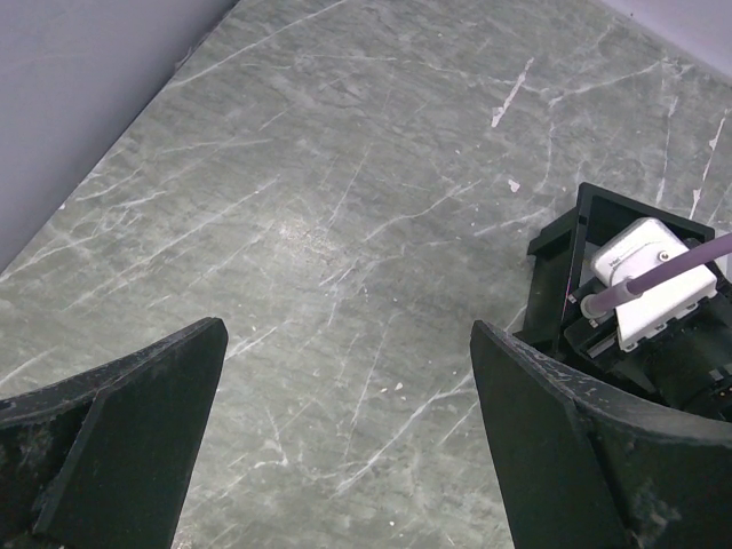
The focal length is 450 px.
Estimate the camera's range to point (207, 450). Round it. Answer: 0.33m
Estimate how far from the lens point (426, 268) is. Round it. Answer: 0.40m
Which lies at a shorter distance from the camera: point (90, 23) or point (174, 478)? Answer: Point (174, 478)
